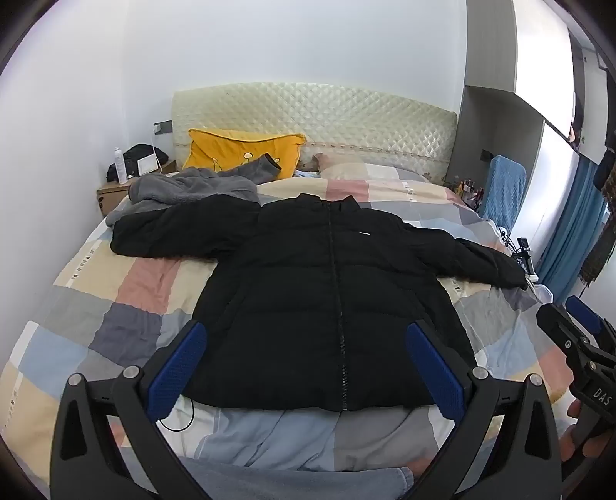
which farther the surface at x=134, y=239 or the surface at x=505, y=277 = surface at x=134, y=239
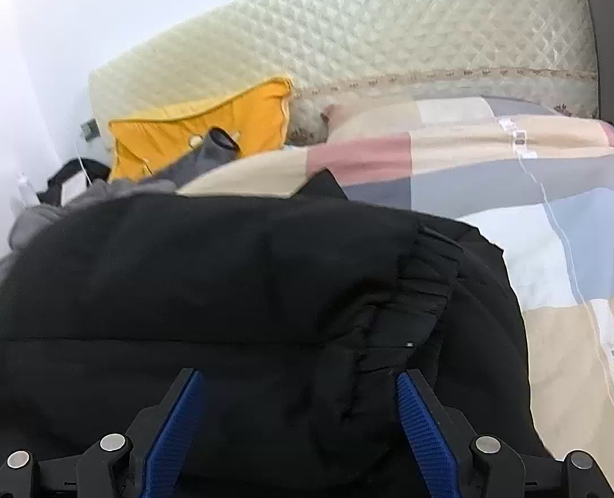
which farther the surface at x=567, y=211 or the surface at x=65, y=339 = surface at x=567, y=211
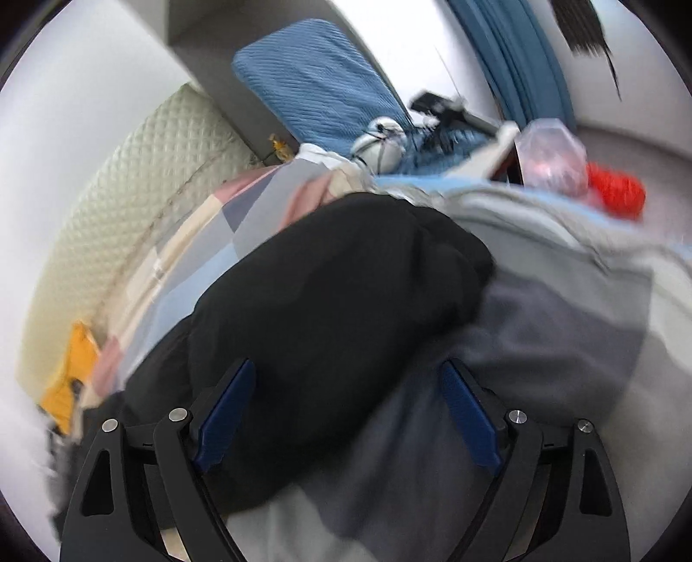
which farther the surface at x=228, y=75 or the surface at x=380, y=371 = surface at x=228, y=75
